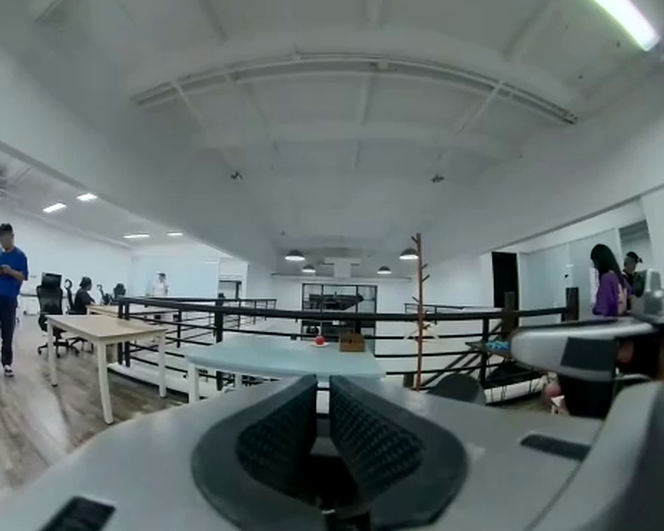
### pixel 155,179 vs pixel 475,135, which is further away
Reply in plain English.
The farther one is pixel 475,135.

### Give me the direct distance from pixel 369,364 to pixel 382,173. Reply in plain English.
Estimated: 3.81 metres.

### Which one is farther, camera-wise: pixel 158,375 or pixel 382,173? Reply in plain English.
Pixel 382,173 is the farther one.

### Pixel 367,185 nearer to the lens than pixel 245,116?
no

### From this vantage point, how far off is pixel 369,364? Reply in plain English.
About 1.28 metres from the camera.

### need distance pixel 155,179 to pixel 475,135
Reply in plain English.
I get 4.88 metres.

